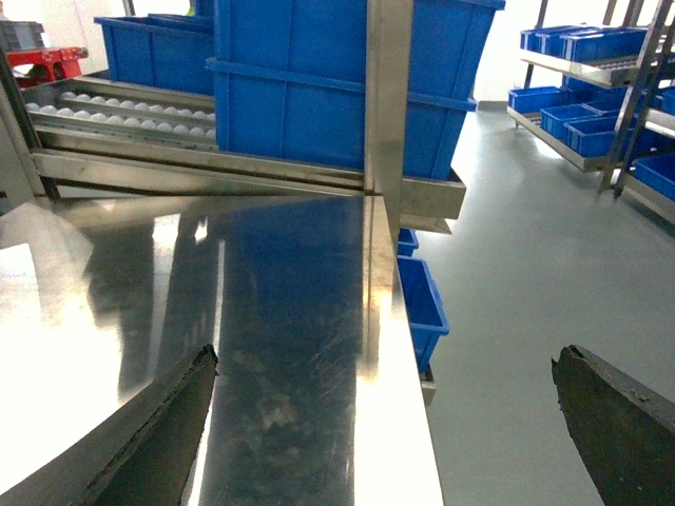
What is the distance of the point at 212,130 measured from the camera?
98.5 cm

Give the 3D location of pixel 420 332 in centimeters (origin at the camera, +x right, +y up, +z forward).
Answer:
(19.4, -18.4, 110.0)

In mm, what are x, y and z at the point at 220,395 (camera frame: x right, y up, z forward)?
(-105, -113, 356)

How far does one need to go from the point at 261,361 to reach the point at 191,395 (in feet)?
1.02

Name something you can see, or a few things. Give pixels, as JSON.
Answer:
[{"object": "small blue bin", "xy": [423, 305]}]

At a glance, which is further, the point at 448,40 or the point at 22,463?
the point at 448,40

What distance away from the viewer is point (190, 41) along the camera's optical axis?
112.4 cm

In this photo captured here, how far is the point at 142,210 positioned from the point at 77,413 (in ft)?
1.39

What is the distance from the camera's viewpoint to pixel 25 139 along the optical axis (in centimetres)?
70.4

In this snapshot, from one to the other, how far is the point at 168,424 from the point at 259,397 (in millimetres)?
288

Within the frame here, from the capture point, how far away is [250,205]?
70.8cm

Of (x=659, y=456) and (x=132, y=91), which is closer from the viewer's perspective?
(x=659, y=456)

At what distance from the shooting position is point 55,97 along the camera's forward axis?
104.2 cm

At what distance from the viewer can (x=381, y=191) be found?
2.452 feet

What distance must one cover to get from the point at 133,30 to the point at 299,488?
123.6 cm

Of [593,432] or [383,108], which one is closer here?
[593,432]

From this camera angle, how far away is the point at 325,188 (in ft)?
2.51

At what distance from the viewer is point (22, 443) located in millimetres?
315
